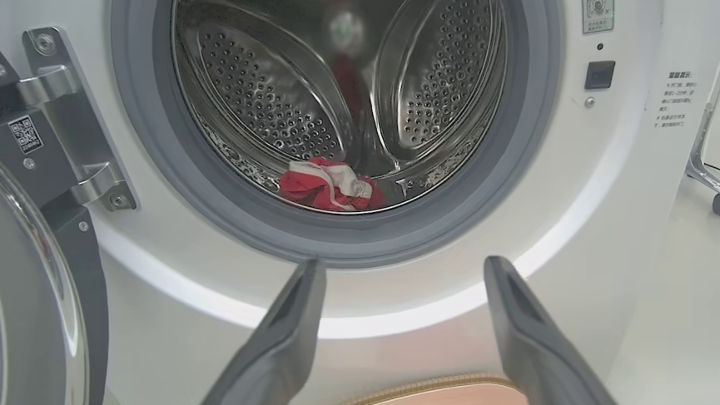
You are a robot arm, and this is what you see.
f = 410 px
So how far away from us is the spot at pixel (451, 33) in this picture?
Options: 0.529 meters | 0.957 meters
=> 0.529 meters
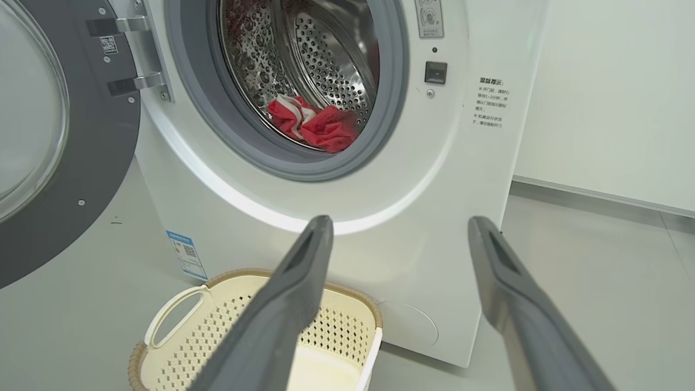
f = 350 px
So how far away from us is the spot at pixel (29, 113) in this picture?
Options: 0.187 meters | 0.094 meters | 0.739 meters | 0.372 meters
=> 0.372 meters
